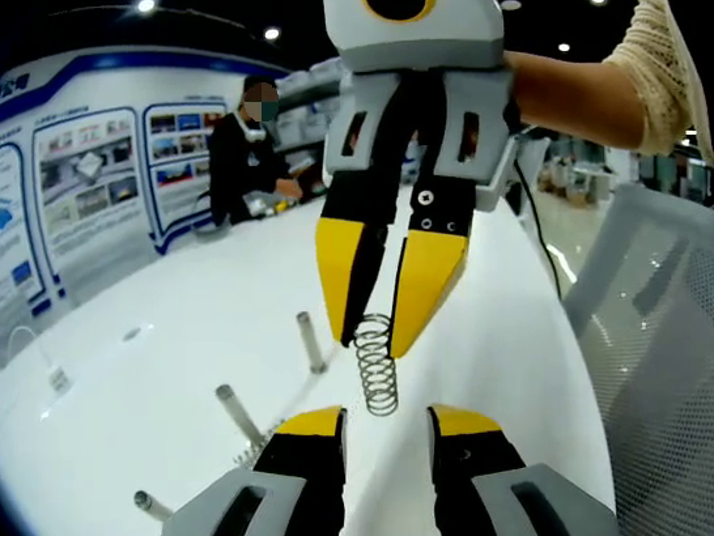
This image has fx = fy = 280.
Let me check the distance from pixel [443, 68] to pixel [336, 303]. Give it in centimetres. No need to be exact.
I get 11 cm.

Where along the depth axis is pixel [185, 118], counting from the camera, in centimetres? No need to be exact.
The camera is 184 cm from pixel [185, 118].

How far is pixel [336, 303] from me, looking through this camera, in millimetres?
Depth: 102 mm.

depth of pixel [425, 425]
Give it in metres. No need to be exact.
0.16 m.

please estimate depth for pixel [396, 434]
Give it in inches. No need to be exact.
6 in from the camera.

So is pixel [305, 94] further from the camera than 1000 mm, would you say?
yes

